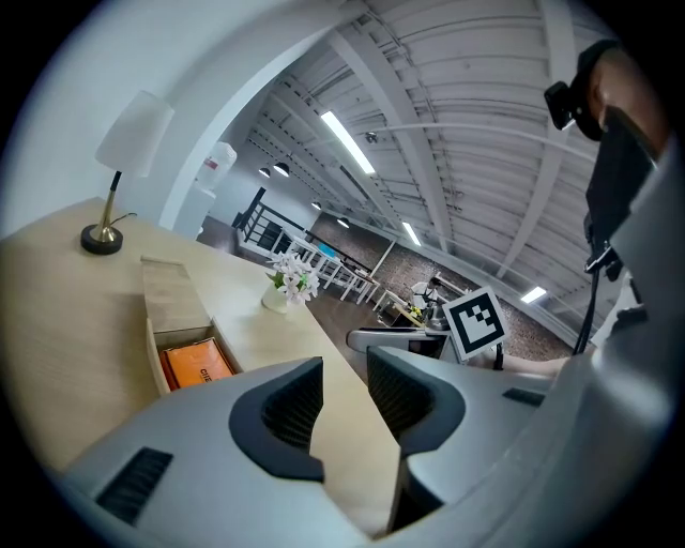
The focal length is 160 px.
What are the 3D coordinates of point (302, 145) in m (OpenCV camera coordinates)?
(-1.152, -3.505, 3.681)

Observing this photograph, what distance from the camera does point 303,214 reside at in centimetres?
516.6

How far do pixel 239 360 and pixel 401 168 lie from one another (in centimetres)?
347.4

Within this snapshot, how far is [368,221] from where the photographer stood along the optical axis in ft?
16.86

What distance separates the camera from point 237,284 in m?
0.50

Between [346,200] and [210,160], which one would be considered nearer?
[210,160]

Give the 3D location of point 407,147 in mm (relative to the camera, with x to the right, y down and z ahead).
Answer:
(833, -1663, 1742)

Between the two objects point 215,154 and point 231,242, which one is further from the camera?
point 231,242

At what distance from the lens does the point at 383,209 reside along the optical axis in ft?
14.14

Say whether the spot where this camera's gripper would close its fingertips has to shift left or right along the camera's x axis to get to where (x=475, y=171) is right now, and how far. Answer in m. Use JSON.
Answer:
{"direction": "right", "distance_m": 1.843}

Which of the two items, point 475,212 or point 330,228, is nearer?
point 475,212

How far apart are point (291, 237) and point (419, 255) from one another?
3640mm

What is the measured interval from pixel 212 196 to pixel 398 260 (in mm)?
4574

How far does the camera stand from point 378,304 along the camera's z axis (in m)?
4.42

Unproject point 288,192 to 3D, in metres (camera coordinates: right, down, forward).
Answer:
(-1.812, -2.612, 4.768)

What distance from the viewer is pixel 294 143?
3.69 m

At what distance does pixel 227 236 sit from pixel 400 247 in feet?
15.35

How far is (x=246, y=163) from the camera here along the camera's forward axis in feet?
12.91

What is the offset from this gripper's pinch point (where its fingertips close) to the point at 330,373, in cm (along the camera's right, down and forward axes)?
(-4.8, 22.9, 29.9)

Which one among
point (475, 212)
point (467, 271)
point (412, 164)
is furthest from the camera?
point (467, 271)

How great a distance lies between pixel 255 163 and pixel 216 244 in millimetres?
3340

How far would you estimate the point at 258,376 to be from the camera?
7.1cm

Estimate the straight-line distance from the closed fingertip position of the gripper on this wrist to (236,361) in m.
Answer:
0.20

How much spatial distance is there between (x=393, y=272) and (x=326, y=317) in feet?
9.39

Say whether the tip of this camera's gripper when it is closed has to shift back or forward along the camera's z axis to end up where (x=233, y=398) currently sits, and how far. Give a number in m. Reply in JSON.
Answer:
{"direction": "back", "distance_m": 0.060}

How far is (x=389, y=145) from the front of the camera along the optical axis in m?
2.25

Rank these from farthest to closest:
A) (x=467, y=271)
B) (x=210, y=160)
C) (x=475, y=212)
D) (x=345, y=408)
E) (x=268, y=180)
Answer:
1. (x=268, y=180)
2. (x=467, y=271)
3. (x=475, y=212)
4. (x=210, y=160)
5. (x=345, y=408)
